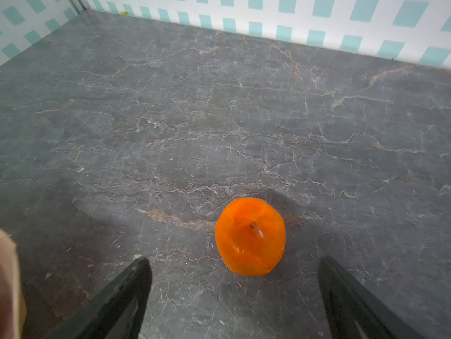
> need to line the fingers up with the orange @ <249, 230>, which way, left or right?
Right
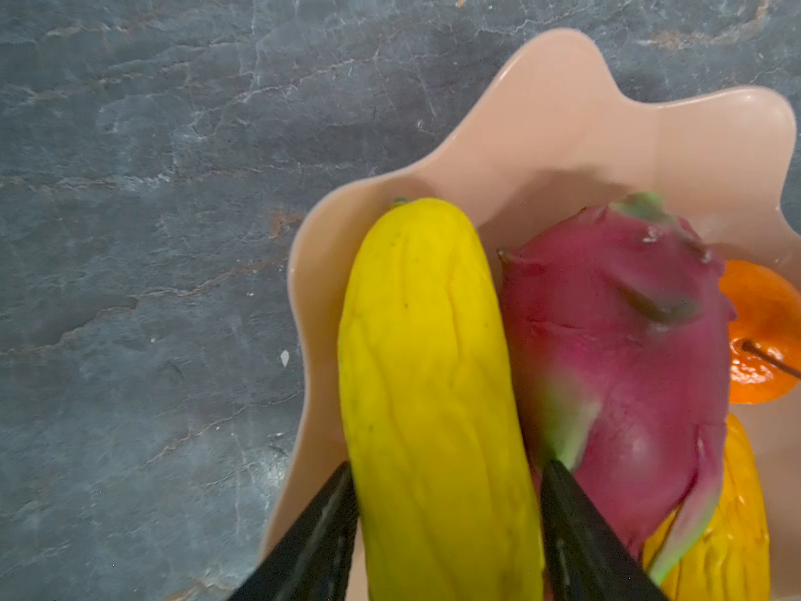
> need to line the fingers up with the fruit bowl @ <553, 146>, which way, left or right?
Right
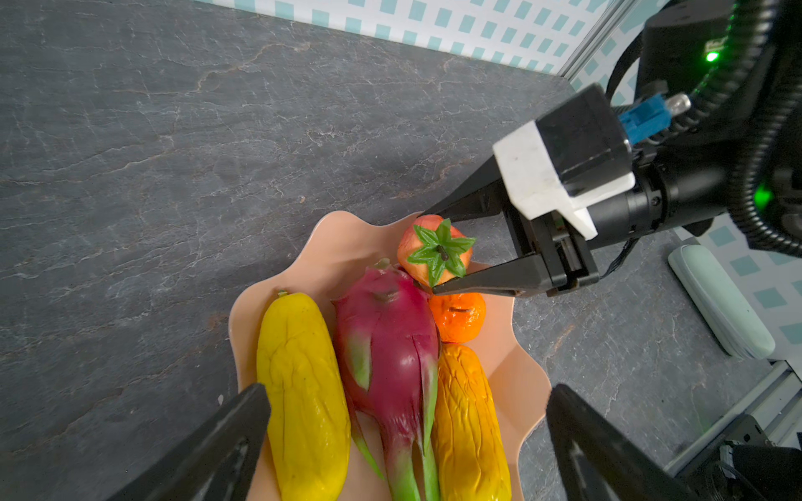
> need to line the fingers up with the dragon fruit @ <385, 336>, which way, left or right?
Left
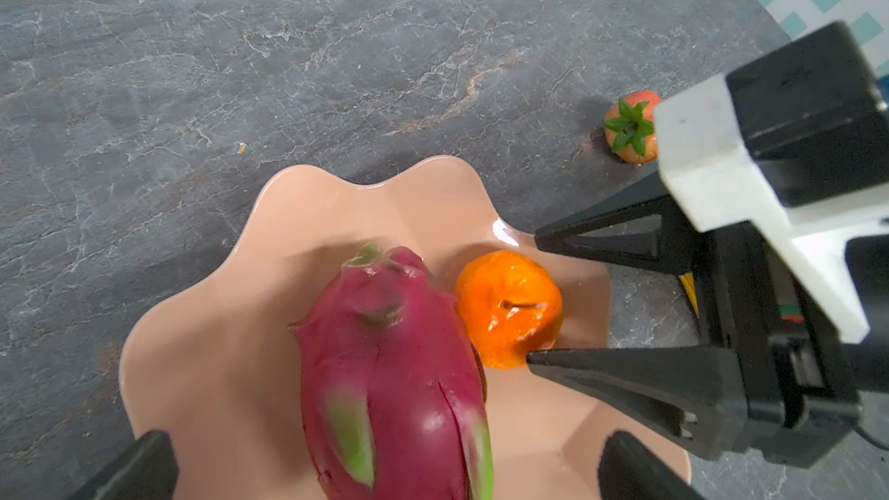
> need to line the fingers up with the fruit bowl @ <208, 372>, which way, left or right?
Left
